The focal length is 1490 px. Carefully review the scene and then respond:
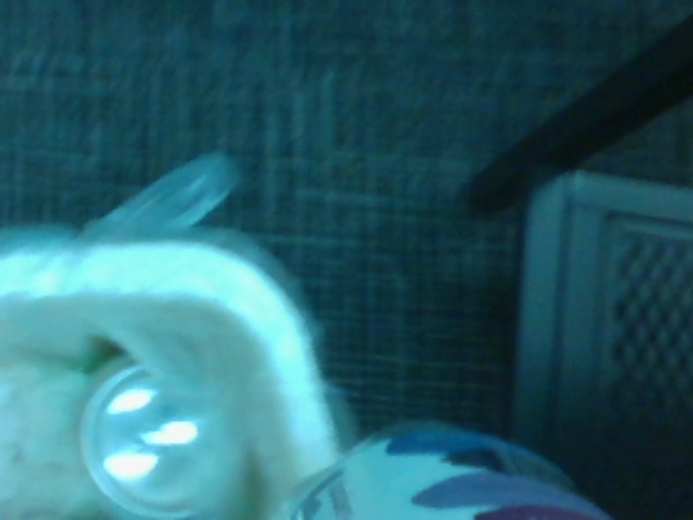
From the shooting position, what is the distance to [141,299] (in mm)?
427

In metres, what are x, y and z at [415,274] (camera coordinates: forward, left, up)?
(0.874, -0.040, -0.009)

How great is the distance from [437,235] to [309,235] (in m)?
0.076

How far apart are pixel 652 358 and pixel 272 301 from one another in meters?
0.345

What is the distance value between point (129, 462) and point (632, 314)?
343 mm

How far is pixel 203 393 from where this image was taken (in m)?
0.459

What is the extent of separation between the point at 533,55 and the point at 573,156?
193mm

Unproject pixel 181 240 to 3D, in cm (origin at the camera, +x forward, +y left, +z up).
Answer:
(43.4, 4.8, 0.6)

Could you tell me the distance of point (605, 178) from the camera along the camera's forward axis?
749 millimetres

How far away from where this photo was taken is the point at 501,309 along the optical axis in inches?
34.73

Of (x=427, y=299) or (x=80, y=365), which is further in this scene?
(x=427, y=299)

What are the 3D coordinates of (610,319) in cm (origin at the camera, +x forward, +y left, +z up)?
(73.3, -12.6, -2.8)

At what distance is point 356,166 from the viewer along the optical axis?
874 millimetres

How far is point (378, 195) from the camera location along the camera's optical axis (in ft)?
2.870

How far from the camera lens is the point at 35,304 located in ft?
1.377

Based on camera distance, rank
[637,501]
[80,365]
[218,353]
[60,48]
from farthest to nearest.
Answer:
[60,48]
[637,501]
[80,365]
[218,353]

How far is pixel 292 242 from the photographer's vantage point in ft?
2.827

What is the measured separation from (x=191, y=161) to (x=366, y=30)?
0.131m

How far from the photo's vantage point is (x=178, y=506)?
1.516ft

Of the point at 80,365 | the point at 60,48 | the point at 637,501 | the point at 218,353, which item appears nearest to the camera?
the point at 218,353

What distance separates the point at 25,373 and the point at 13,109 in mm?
353

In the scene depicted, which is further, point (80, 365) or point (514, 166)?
point (514, 166)
